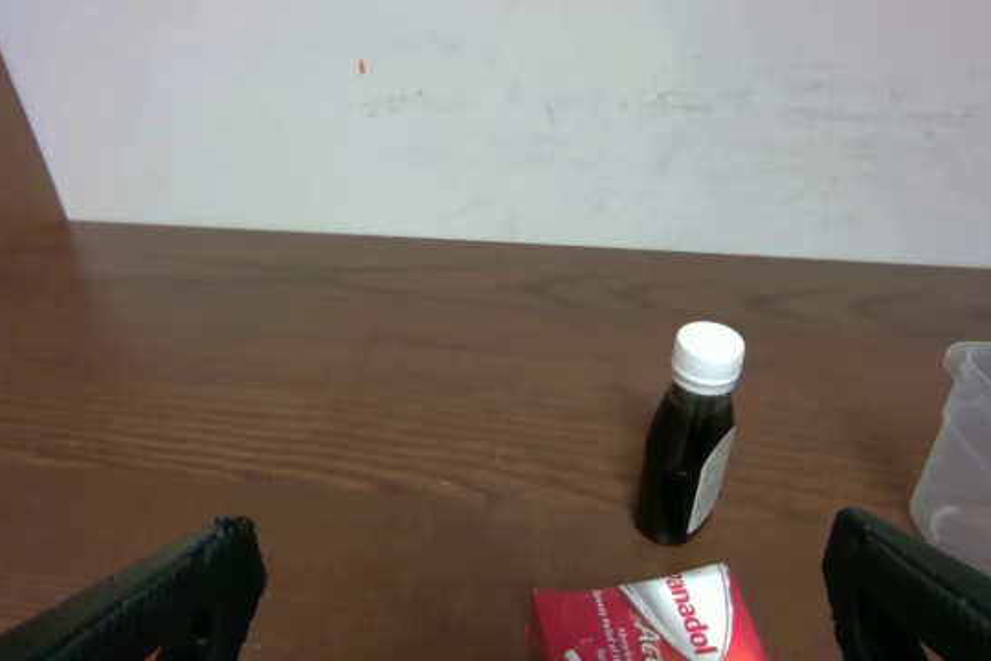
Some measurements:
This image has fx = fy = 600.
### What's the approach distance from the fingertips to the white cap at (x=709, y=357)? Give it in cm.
15.2

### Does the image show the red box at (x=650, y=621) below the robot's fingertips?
Yes

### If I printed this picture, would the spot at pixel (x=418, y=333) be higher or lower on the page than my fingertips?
Higher

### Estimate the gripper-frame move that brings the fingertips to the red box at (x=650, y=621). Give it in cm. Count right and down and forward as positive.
(4.7, 12.8, 8.5)

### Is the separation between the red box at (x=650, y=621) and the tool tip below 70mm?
No

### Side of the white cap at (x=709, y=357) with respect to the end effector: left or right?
right

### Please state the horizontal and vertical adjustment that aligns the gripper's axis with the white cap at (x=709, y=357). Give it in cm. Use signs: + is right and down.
(7.7, 4.9)

